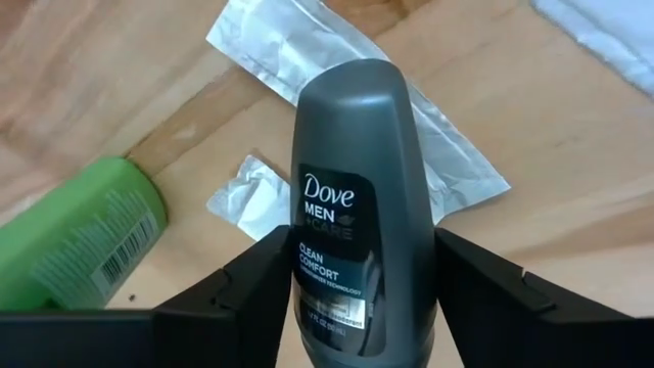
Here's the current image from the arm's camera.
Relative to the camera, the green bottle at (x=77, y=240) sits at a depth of 9.2 cm.
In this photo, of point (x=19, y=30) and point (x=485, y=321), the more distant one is point (x=19, y=30).
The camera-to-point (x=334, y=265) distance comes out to 8.5 cm.
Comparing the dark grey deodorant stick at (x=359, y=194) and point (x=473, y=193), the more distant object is point (x=473, y=193).
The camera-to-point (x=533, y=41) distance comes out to 7.5 cm.
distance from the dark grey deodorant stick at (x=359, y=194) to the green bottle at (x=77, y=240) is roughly 8.0 cm
